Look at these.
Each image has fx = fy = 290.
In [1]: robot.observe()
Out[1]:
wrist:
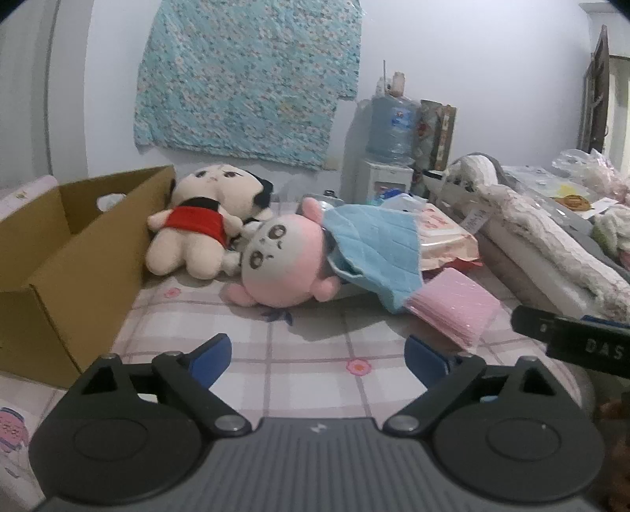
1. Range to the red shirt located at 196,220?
38.4 cm.
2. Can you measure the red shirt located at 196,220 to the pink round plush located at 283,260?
15.6 cm.
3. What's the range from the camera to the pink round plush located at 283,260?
31.9 cm.
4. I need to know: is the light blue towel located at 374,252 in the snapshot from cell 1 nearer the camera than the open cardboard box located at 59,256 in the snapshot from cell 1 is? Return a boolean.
False
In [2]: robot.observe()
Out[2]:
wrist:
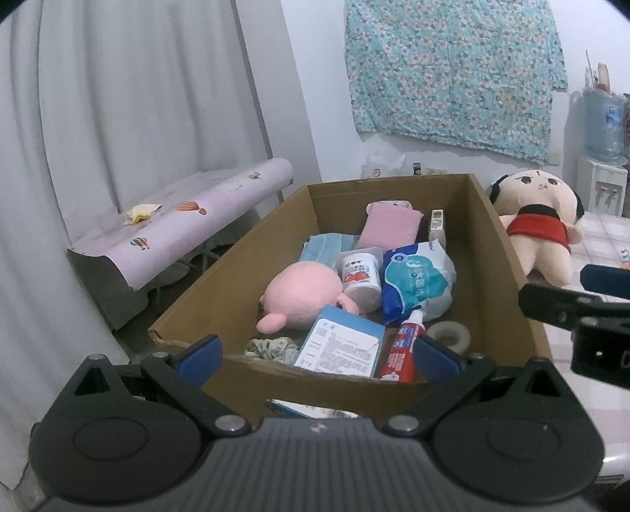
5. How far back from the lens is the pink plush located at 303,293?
30.9 cm.
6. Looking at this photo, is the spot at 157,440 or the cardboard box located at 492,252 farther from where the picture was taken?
The cardboard box located at 492,252.
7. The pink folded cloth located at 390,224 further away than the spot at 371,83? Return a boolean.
False
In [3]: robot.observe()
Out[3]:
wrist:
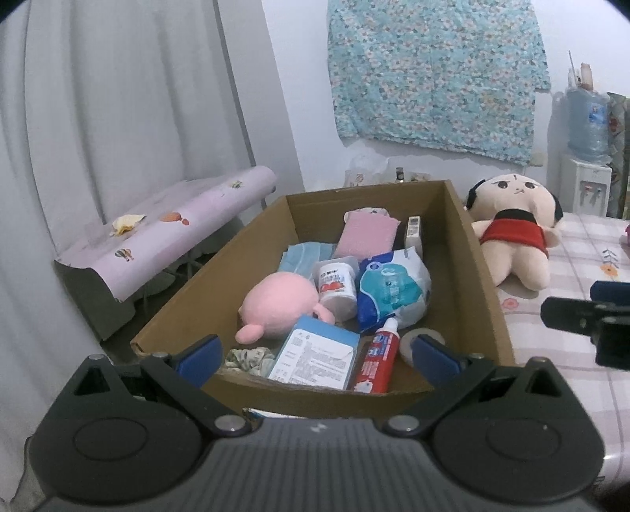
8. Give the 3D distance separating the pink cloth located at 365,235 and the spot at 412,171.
146.5 cm.
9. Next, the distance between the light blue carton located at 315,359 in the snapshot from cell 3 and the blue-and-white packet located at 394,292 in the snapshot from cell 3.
11.5 cm.
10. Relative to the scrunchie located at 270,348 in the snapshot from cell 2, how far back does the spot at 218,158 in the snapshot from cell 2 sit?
104.7 cm.
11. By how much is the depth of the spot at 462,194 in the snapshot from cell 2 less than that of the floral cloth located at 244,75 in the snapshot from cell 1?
103.2 cm.
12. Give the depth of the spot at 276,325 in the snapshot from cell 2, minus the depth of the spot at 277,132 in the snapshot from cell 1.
-135.1 cm.
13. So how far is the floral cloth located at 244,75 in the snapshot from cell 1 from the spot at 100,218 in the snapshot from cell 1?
162.0 cm.
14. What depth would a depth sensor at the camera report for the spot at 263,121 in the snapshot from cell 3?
135.7 cm.
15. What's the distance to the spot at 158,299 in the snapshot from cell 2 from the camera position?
124.6 cm.
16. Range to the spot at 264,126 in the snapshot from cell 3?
137.1 cm.
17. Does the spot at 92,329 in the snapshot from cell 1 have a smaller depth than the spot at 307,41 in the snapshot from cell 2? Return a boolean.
True
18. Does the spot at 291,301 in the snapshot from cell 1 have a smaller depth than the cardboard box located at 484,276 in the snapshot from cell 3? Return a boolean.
False
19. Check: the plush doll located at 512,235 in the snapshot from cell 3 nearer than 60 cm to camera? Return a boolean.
True
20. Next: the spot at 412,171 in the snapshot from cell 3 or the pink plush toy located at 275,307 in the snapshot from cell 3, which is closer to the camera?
The pink plush toy located at 275,307 in the snapshot from cell 3.
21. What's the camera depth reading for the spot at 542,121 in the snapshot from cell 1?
169.0 cm.
